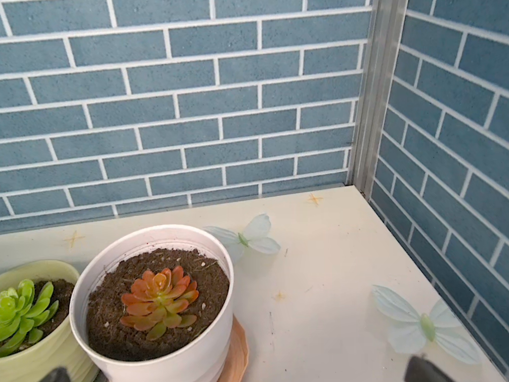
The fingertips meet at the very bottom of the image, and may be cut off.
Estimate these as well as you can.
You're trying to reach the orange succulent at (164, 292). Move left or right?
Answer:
left
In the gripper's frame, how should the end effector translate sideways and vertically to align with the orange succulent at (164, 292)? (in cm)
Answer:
5.7 cm to the left / 11.3 cm down
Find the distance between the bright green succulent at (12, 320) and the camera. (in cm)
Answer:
approx. 28.8 cm
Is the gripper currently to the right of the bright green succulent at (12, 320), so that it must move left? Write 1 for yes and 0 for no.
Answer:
1
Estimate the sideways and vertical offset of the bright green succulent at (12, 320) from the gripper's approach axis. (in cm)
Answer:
18.8 cm to the left / 13.8 cm down
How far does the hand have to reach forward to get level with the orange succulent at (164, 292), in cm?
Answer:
approx. 15.1 cm
